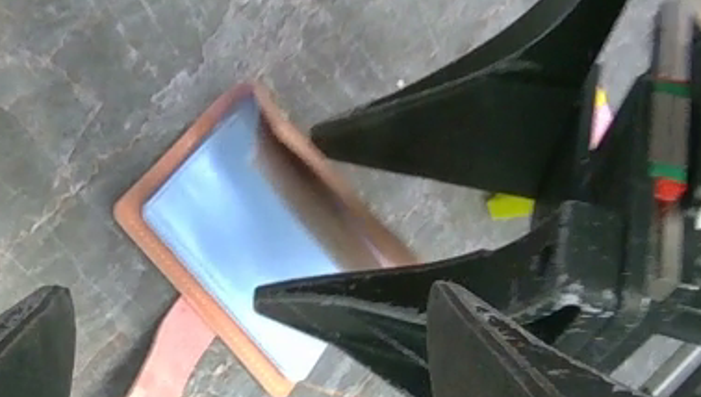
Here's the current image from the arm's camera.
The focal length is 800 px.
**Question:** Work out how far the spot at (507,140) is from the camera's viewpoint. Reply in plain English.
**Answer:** 0.257 m.

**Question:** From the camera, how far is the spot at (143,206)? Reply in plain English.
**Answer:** Somewhere near 0.286 m.

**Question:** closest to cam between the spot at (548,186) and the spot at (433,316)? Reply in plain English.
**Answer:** The spot at (433,316), I think.

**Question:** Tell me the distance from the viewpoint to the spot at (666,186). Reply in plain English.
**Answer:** 0.172 m from the camera.

